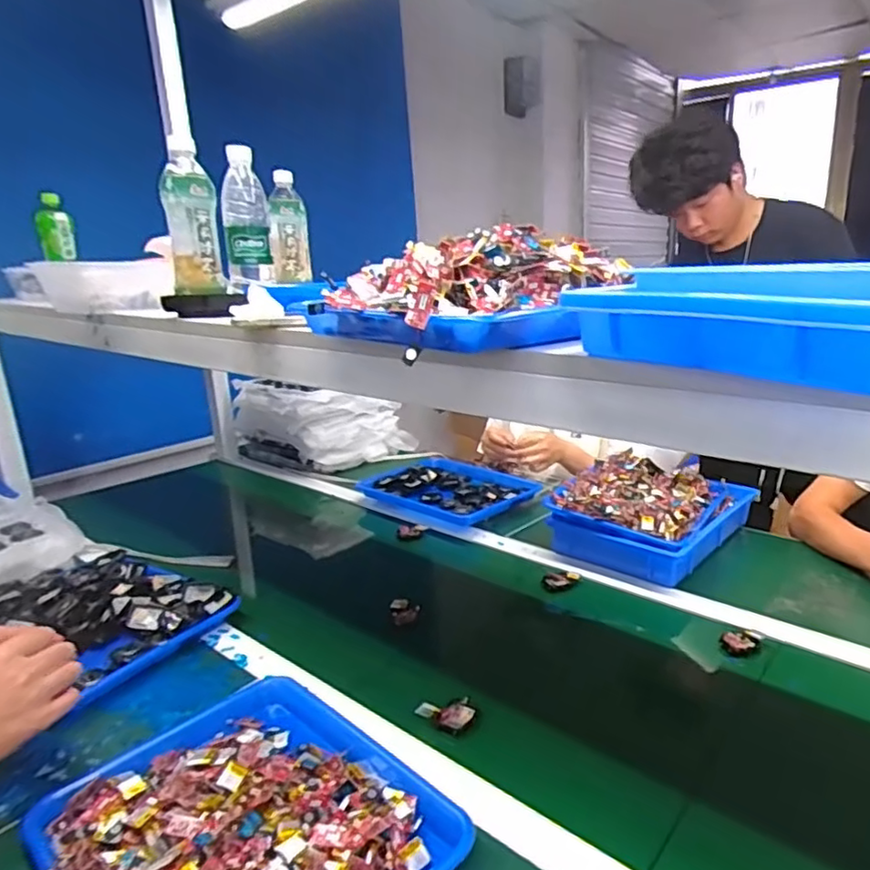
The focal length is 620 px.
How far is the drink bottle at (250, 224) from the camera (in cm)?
91.2
